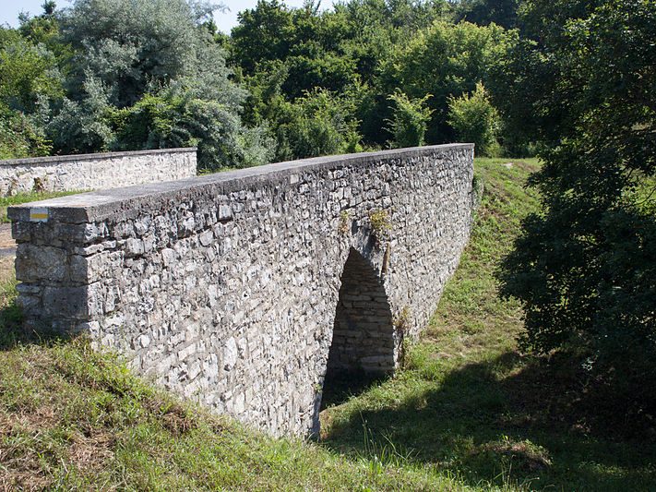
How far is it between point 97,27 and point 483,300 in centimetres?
1636

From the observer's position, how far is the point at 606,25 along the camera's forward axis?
7355mm

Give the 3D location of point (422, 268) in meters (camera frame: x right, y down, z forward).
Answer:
(1.86, 0.44, 10.64)

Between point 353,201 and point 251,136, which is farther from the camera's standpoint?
point 251,136

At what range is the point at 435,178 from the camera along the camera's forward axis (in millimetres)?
11128

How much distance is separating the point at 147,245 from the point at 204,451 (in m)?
1.39

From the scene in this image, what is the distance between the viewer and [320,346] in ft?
21.8

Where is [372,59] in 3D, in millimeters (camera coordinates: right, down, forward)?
(2674, -11272, 32522)

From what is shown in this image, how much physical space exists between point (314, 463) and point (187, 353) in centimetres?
125

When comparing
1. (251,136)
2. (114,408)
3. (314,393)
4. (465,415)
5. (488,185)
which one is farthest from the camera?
(251,136)

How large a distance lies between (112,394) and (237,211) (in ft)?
6.52

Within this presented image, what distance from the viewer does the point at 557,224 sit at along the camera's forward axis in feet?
25.9

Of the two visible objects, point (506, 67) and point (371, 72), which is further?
point (371, 72)

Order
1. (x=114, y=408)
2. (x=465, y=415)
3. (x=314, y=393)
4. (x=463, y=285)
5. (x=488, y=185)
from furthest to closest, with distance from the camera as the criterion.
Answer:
(x=488, y=185) → (x=463, y=285) → (x=465, y=415) → (x=314, y=393) → (x=114, y=408)

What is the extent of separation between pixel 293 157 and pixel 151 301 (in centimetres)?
1983

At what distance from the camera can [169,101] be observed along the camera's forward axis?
1812cm

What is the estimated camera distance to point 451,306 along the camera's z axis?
39.9 feet

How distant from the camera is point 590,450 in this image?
716 cm

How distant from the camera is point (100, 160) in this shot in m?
11.9

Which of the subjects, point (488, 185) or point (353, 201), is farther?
point (488, 185)

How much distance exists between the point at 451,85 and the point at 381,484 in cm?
2503

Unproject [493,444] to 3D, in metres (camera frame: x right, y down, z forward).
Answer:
(2.21, 2.65, 7.22)

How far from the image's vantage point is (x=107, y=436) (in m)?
2.87
